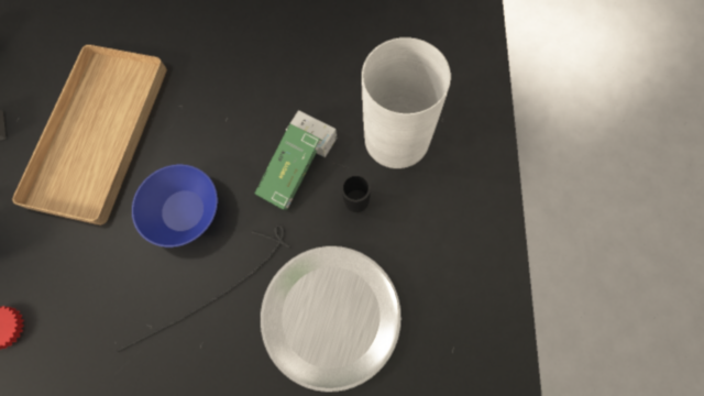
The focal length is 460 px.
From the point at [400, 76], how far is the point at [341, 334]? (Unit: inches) Approximately 13 in.
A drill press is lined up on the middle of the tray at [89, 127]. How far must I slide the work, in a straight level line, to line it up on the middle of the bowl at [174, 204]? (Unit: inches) Approximately 7 in.
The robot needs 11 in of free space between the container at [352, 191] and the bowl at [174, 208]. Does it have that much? No.
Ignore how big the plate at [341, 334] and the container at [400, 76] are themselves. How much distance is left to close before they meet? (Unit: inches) Approximately 5 in.
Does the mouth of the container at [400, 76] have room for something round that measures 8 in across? No.
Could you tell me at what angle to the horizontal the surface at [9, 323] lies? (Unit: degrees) Approximately 2 degrees.
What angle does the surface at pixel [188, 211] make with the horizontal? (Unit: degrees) Approximately 0 degrees.
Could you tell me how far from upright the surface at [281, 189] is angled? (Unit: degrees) Approximately 73 degrees.
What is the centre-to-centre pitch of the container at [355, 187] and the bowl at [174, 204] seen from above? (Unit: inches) Approximately 10 in.
